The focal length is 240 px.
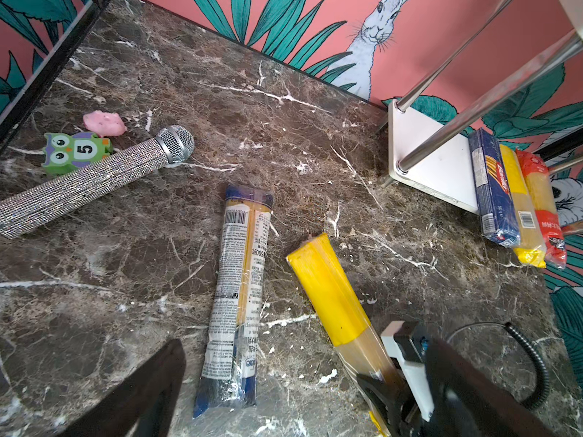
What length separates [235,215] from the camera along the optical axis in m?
0.364

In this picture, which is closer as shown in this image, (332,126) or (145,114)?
(145,114)

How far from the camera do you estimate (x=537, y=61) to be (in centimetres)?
26.7

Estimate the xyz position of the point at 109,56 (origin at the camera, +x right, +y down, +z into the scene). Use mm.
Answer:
(-303, -253, 417)

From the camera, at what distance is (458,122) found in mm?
357

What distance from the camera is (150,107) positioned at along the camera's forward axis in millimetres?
411

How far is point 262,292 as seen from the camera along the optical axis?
37.0cm

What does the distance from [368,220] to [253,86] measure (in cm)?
34.9

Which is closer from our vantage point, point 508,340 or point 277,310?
point 277,310

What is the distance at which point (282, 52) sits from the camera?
1.871 ft

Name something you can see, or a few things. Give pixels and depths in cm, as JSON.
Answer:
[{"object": "glittery microphone", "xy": [85, 181], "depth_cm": 30.9}, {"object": "owl toy", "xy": [75, 151], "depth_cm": 33.6}, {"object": "blue-ended bag", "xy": [240, 288], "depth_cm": 32.9}]

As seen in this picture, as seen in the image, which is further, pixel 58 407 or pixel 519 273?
pixel 519 273

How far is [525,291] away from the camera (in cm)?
58.0

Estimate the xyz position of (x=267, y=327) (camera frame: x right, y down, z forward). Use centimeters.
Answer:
(-3.3, 14.6, 35.7)

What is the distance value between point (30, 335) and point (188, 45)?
485mm

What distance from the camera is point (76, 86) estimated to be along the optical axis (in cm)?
38.2

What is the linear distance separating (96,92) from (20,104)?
11.4 centimetres

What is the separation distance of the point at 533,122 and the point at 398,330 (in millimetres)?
771
